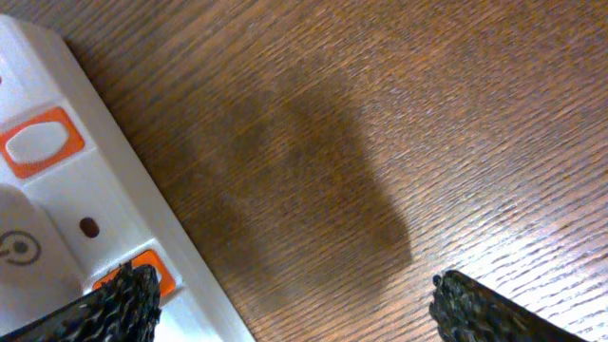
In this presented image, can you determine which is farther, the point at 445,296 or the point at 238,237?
the point at 238,237

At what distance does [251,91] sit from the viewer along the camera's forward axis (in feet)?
0.370

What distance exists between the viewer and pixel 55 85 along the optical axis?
9.9 cm

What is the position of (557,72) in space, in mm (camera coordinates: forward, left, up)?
(101, -85, 32)

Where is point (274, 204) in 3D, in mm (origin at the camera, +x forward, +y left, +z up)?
(116, 10, -13)

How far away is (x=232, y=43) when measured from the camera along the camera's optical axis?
11.2 centimetres

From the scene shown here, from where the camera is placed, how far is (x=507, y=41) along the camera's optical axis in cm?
10.2

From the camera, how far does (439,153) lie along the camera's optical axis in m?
0.107

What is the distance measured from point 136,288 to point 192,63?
0.079m

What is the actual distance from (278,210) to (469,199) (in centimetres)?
6.8

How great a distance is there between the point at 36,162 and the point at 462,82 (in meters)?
0.141

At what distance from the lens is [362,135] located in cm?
11.0

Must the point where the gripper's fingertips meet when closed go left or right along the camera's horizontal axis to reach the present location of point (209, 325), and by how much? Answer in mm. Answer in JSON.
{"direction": "left", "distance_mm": 30}

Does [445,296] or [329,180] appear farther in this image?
[329,180]

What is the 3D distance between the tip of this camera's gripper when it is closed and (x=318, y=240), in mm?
23

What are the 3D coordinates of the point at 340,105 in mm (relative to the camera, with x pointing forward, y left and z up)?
(110, -14, 23)

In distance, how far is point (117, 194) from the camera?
0.099 metres

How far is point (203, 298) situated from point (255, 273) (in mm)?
21

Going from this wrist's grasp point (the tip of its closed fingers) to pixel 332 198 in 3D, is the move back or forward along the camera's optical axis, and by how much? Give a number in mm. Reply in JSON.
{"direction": "forward", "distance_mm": 19}

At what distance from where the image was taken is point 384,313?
0.115 meters

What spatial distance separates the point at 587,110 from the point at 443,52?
0.167 ft

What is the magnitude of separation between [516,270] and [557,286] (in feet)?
0.048

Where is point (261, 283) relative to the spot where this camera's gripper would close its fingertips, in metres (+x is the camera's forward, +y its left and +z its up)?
(0.024, 0.015, -0.009)

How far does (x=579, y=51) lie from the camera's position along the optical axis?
0.100m
